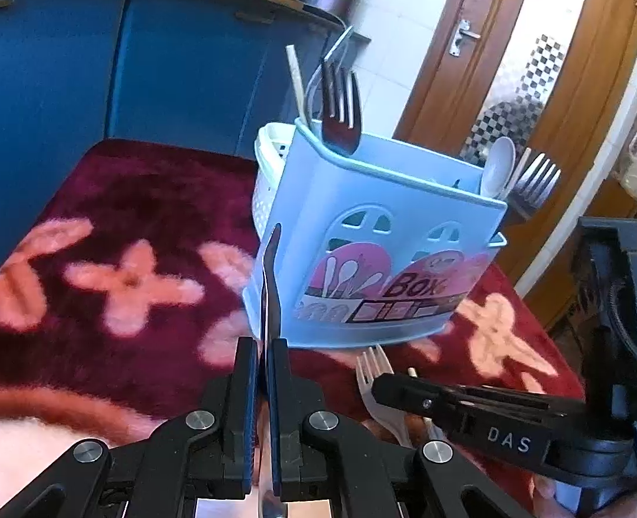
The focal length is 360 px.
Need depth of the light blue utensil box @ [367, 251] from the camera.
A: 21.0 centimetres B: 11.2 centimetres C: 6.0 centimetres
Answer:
A
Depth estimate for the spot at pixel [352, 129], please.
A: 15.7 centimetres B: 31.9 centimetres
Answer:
A
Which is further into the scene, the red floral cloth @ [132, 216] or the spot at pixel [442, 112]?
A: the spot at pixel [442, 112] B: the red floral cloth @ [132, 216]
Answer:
A
